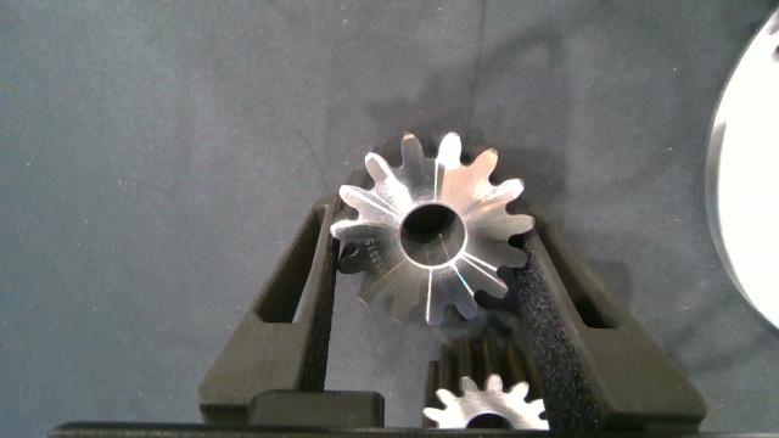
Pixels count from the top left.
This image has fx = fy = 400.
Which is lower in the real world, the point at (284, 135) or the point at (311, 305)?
the point at (284, 135)
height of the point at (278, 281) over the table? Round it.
5 centimeters
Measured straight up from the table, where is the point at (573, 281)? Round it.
4 centimeters
